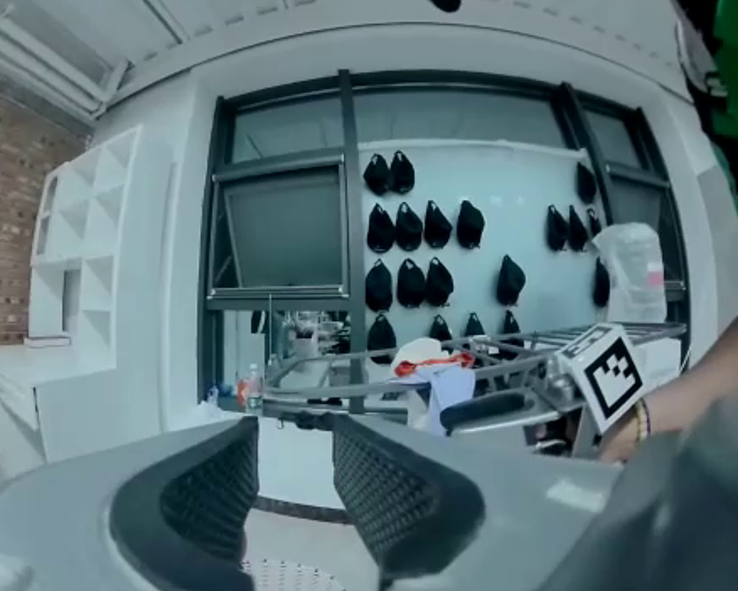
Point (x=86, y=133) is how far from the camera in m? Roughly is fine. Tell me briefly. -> That's 1.0 meters.
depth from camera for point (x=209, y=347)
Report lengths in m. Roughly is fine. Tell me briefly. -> Close to 1.3 meters.
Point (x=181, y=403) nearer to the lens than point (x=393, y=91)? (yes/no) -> yes
